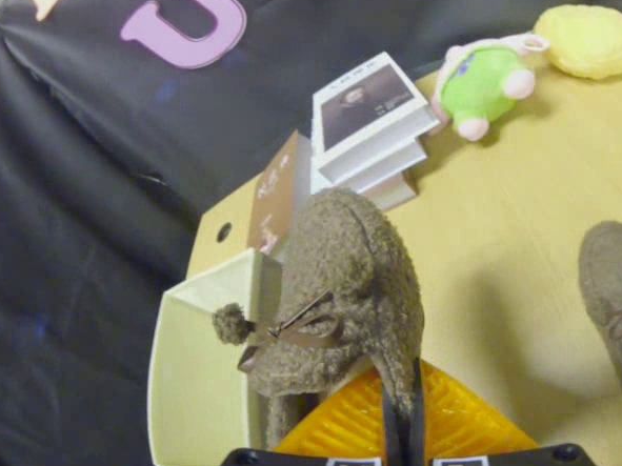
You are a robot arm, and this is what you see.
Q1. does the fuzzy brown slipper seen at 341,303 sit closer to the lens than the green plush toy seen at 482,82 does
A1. yes

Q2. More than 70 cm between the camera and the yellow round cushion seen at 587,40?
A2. no

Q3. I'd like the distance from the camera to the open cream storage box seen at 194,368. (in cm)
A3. Roughly 39.3 cm.

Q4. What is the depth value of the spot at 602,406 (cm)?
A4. It's roughly 17.6 cm from the lens.

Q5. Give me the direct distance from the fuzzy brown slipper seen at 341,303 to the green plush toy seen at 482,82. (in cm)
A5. They're about 39.2 cm apart.

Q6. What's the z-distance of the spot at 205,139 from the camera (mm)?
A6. Approximately 921 mm.

